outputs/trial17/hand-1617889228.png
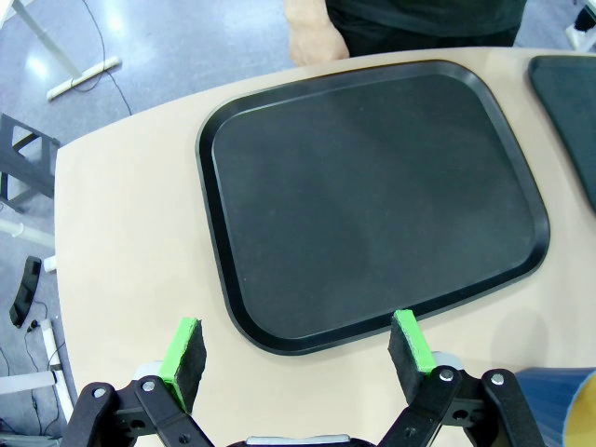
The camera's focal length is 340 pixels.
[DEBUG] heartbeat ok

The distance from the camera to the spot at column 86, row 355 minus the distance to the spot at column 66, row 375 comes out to -31 inches.
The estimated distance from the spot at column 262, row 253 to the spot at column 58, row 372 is 53 inches.
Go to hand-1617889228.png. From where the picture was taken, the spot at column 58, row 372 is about 42 inches away.
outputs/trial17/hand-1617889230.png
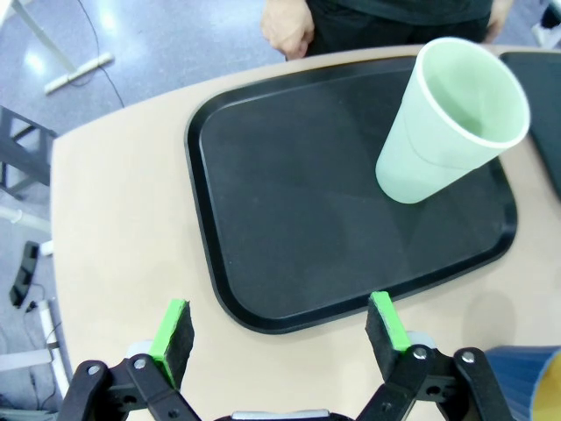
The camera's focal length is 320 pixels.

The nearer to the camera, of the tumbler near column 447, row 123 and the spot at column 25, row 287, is the tumbler near column 447, row 123.
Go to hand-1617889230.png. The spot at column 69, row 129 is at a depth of 53 inches.
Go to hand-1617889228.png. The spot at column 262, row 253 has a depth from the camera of 12 inches.
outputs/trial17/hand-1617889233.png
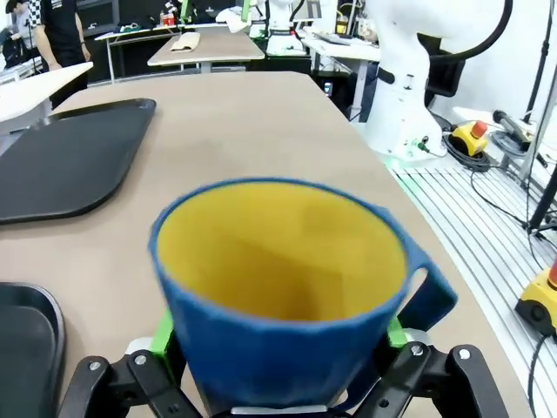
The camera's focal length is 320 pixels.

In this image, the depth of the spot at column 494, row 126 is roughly 31 inches.
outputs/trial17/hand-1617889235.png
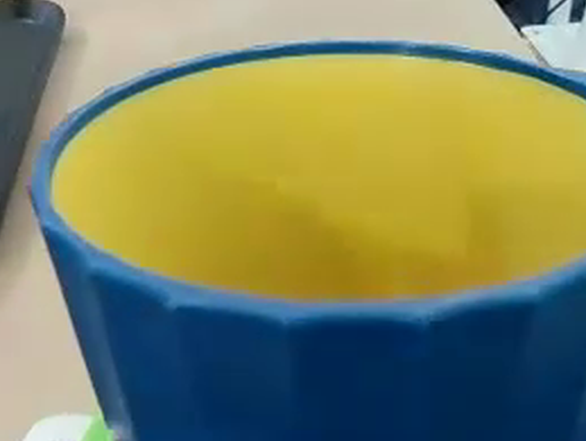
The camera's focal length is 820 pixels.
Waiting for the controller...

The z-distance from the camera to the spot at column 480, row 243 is 5 inches.
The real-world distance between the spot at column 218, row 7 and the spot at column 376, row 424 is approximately 22 inches.
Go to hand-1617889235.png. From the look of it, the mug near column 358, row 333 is 3 inches from the camera.
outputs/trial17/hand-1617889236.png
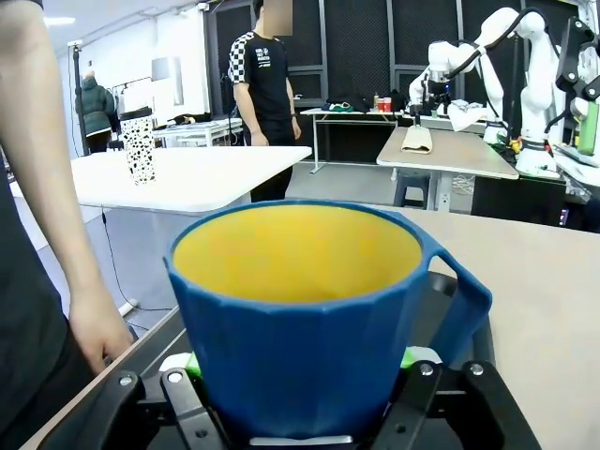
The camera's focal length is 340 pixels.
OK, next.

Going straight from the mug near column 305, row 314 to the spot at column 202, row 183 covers 29 inches.
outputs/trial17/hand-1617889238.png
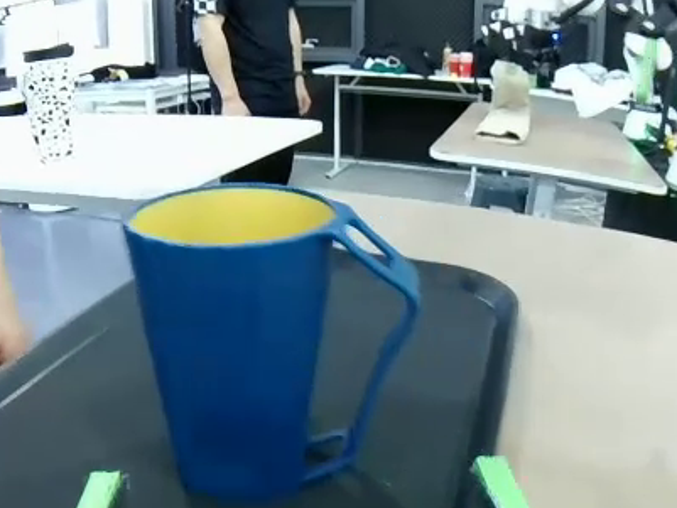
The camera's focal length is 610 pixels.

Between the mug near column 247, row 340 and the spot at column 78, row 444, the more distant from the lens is the spot at column 78, row 444.
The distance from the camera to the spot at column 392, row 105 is 171 inches.
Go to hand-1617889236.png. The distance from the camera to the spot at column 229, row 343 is 3 inches.
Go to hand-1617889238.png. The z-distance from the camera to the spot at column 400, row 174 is 170 inches.
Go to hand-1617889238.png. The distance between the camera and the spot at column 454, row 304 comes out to 17 inches.
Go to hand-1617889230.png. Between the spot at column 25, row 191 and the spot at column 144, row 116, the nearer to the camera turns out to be the spot at column 144, row 116.
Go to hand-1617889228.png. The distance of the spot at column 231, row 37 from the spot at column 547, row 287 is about 64 inches.
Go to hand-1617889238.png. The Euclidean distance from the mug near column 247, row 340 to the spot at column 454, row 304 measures 10 inches.
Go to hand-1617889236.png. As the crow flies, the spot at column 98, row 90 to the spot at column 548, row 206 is 192 inches.
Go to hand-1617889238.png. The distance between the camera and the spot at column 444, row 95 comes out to 150 inches.
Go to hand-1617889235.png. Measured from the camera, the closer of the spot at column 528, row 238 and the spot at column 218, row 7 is the spot at column 528, row 238.
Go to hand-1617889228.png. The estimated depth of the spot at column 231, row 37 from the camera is 57 inches.
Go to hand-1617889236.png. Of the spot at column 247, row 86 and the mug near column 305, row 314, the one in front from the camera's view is the mug near column 305, row 314.
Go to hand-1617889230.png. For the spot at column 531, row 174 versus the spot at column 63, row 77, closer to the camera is the spot at column 531, row 174.
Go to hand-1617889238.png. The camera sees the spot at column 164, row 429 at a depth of 11 inches.
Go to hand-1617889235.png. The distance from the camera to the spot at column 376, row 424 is 3 inches.
